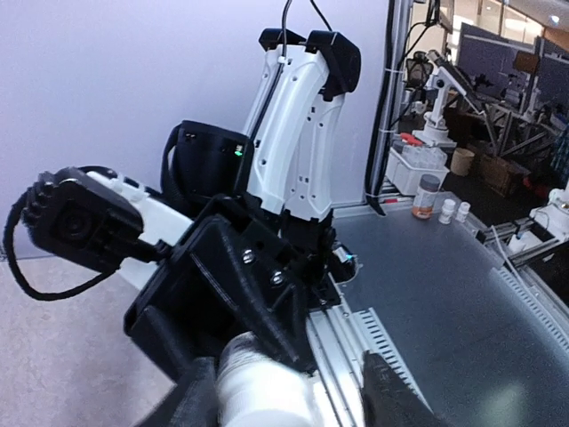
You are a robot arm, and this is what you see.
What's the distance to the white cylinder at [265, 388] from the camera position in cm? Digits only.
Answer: 8.1
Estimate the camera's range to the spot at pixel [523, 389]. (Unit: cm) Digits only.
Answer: 35.8
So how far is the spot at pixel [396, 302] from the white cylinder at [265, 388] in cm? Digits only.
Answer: 51.3
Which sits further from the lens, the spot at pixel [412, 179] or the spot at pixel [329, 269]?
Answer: spot at pixel [412, 179]
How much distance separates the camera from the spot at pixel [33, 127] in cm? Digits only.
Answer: 49.6
